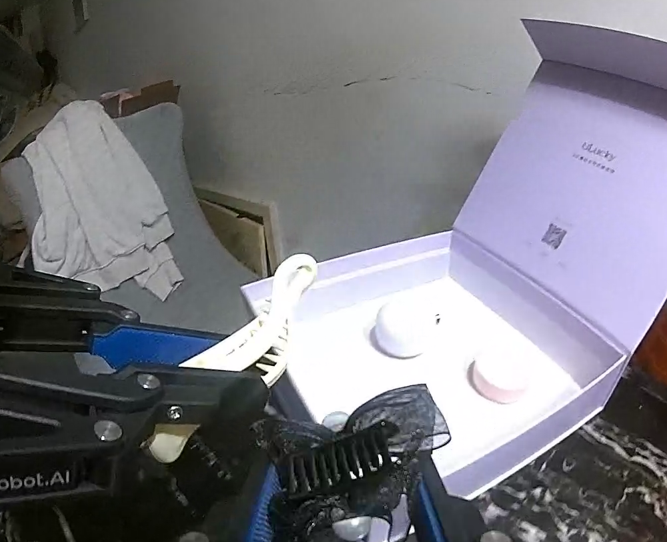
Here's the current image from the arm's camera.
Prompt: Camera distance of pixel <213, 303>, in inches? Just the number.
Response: 35.3

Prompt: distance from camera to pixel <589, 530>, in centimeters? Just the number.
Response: 18.6

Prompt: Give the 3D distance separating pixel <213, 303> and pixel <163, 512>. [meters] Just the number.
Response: 0.697

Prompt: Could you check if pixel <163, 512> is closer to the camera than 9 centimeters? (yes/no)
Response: No

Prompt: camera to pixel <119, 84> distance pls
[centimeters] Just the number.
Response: 136.1

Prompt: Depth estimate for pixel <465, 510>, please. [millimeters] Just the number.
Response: 81

